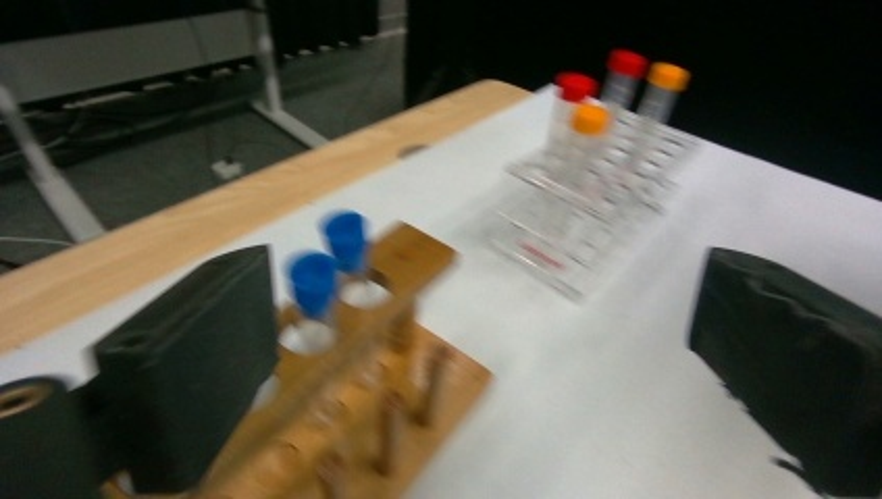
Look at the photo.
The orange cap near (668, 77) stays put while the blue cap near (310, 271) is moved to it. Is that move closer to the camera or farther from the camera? farther
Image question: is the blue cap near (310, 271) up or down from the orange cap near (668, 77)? down
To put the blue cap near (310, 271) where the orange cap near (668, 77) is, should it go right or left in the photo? right
